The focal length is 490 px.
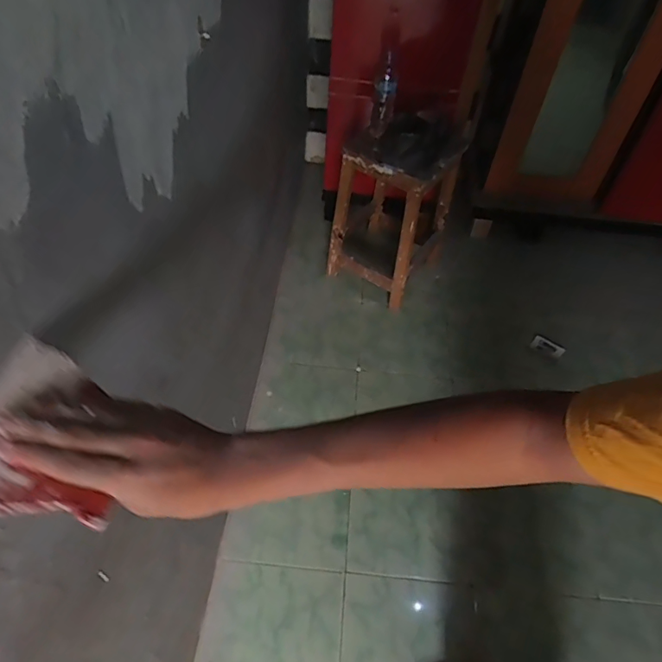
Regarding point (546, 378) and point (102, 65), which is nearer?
point (102, 65)

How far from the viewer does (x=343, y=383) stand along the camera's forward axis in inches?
59.00

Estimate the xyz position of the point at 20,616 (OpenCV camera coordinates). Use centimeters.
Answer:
(-25.9, 23.8, 41.1)

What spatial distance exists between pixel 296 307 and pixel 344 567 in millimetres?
895

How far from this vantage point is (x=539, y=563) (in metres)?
1.17

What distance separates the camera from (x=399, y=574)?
1161 millimetres

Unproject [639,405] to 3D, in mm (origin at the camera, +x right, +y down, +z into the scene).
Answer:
(184, 44, 293)

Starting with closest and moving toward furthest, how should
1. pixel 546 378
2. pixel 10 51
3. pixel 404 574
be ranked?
pixel 10 51
pixel 404 574
pixel 546 378

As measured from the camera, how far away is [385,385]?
5.036 ft

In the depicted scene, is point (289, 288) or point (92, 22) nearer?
point (92, 22)

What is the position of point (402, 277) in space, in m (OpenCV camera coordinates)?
(0.235, -0.175, 1.626)

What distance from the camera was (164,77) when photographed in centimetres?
60.5

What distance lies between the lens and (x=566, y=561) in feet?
3.83

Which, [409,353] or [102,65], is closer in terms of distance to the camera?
[102,65]

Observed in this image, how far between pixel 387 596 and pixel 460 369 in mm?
702

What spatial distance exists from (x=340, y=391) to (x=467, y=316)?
0.51 m

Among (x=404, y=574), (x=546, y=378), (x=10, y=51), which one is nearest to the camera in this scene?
(x=10, y=51)

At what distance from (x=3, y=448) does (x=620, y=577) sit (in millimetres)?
1312

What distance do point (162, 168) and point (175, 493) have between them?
0.42 metres

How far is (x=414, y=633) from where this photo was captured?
3.504 feet

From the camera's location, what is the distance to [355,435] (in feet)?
1.32

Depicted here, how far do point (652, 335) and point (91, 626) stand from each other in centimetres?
183.8

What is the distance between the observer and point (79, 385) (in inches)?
15.59
